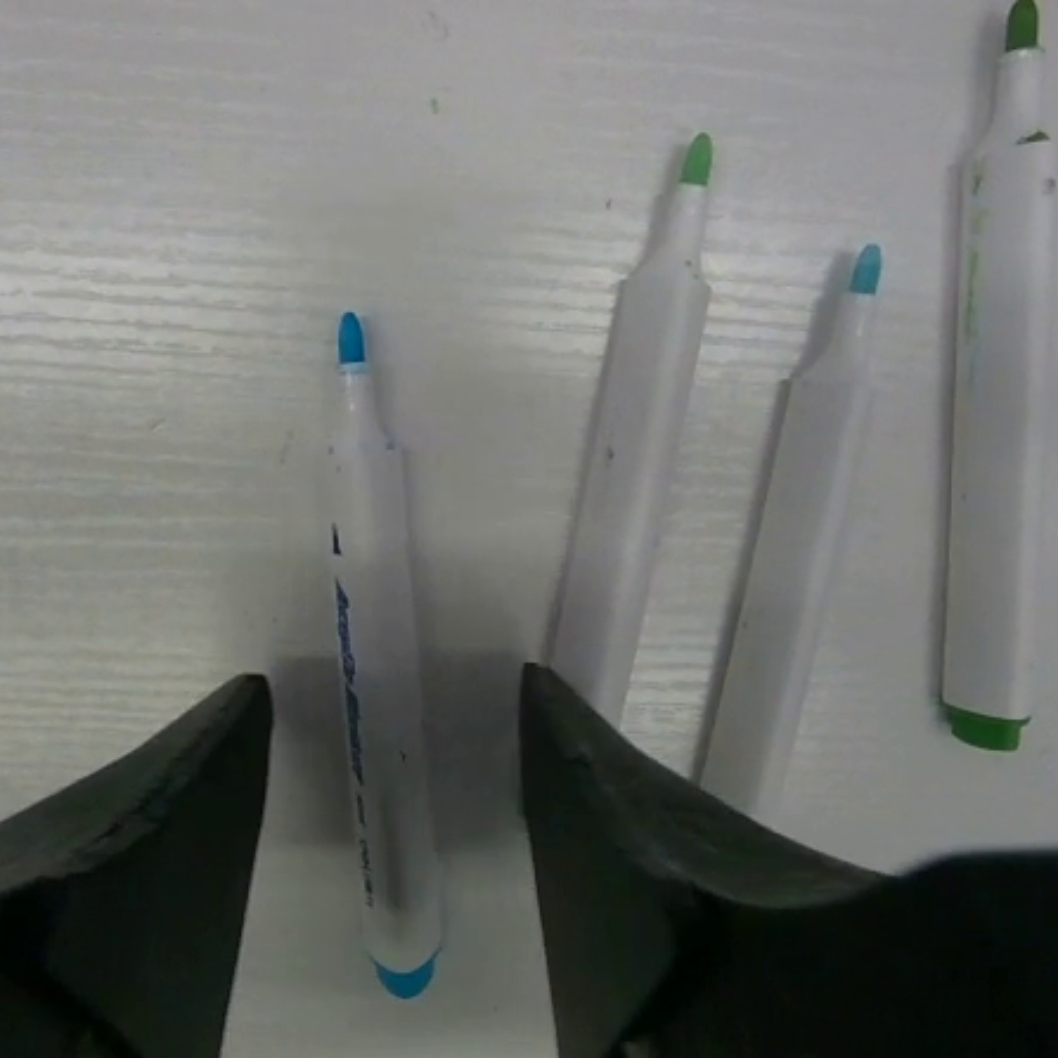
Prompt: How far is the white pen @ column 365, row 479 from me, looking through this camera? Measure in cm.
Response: approximately 14.5 centimeters

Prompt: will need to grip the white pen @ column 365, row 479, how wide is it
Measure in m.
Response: approximately 0.013 meters

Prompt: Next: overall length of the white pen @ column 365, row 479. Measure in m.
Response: approximately 0.113 meters

